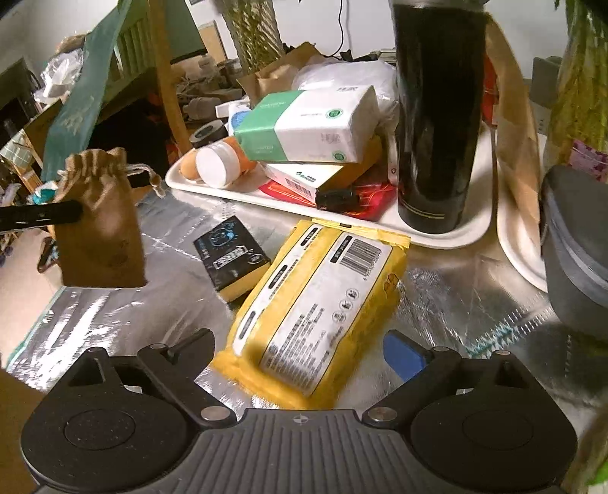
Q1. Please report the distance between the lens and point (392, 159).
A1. Roughly 255 mm

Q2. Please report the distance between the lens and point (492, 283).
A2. Roughly 192 mm

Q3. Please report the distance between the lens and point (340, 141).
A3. Roughly 231 mm

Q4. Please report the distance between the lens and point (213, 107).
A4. Roughly 736 mm

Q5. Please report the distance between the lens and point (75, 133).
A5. Roughly 460 mm

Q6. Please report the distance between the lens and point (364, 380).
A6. Roughly 176 mm

